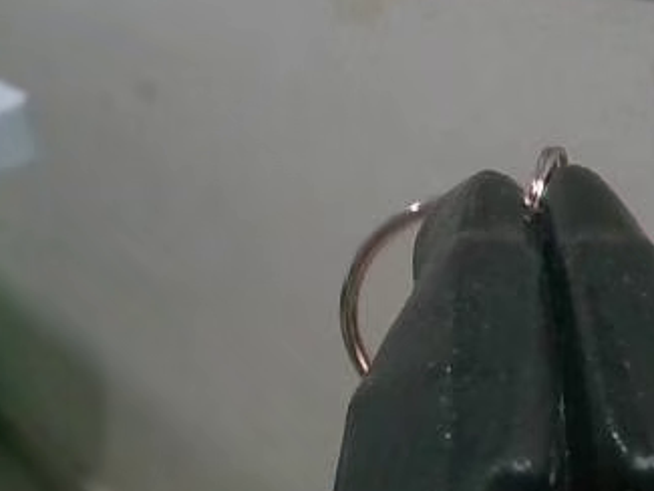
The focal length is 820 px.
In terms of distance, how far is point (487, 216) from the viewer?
0.081 metres

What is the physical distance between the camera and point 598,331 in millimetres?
65

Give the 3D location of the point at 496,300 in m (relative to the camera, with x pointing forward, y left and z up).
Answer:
(0.069, -0.014, -0.005)

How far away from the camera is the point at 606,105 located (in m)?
0.374

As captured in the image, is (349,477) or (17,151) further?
(17,151)

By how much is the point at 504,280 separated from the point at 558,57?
342 mm

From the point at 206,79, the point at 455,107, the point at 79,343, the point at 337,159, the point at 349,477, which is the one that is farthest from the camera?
the point at 79,343

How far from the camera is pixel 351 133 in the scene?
0.520 metres

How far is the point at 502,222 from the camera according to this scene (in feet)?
0.261

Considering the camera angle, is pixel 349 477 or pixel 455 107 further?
pixel 455 107

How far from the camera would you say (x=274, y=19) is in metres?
0.537

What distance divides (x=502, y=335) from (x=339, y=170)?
1.580 feet

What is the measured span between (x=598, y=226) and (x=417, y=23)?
38.9 centimetres

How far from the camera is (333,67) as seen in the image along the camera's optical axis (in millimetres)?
511

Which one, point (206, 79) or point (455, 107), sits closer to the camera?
point (455, 107)

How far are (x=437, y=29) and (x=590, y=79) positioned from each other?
0.098 m

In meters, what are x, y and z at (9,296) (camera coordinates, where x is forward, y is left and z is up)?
(1.078, 0.384, -0.058)

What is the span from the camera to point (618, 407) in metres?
0.060

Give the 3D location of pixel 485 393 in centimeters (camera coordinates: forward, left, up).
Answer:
(6.1, -1.2, -1.1)

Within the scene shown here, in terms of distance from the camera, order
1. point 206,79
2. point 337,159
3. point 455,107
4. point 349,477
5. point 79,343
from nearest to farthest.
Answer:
point 349,477, point 455,107, point 337,159, point 206,79, point 79,343

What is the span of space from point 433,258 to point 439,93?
387 mm

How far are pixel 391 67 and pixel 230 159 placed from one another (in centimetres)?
20.1

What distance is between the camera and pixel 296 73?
53.9 cm
